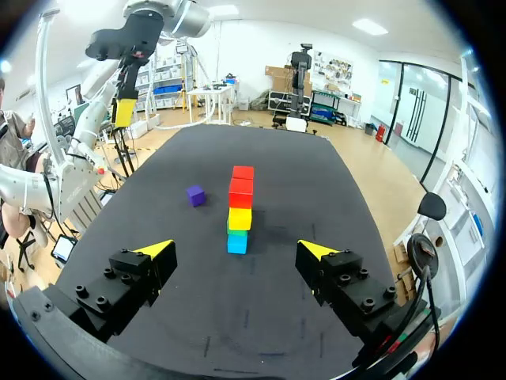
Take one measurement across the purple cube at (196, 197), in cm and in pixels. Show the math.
True size ≈ 4.2 cm
Opposite edges: (193, 186), (199, 205)
Size in pixels = √((199 − 193)² + (205 − 186)²) = 20 px
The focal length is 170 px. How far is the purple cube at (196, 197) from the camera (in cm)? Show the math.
Depth = focal length × true size ÷ size in pixels = 170 × 4.2 ÷ 20 = 35.7 cm
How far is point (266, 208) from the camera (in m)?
0.351
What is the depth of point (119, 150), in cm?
128.8
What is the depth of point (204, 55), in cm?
309.1
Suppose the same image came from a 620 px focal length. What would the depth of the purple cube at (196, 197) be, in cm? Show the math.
Depth = focal length × true size ÷ size in pixels = 620 × 4.2 ÷ 20 = 130.2 cm
